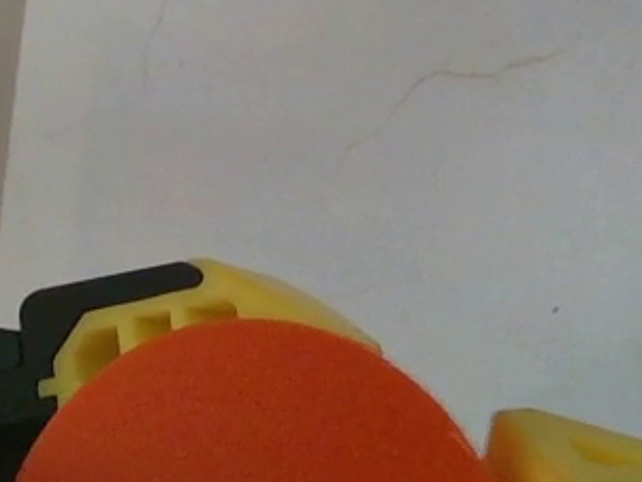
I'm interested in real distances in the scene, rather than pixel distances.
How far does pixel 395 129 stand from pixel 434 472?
0.34 metres

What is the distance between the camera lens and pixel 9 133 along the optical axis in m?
0.68

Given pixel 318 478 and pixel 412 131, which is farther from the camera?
pixel 412 131

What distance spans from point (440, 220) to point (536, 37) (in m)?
0.09

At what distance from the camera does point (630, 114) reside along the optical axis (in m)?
0.34

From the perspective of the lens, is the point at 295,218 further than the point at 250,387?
Yes

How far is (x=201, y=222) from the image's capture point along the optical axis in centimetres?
50.5

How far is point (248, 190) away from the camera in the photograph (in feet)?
1.57

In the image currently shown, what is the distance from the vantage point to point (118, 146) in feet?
1.85

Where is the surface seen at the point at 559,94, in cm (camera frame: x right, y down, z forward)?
(9.7, -6.1, 35.5)

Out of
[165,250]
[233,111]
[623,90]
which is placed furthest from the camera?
[165,250]

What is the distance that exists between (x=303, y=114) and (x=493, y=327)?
15.2 cm

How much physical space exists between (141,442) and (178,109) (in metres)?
0.46

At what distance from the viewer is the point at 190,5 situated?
1.685 ft

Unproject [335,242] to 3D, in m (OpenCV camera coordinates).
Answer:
(0.007, 0.000, 0.435)

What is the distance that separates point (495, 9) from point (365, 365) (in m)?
0.33

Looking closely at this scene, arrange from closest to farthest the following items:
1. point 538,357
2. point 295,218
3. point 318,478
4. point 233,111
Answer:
point 318,478 < point 538,357 < point 295,218 < point 233,111

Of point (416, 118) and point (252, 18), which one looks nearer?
point (416, 118)

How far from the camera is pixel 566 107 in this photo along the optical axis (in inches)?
13.91

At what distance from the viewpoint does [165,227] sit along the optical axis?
0.53m

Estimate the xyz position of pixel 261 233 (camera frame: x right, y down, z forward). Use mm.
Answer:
(-34, -5, 471)

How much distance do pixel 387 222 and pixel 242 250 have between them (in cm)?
10.2

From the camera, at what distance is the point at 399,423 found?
76 mm
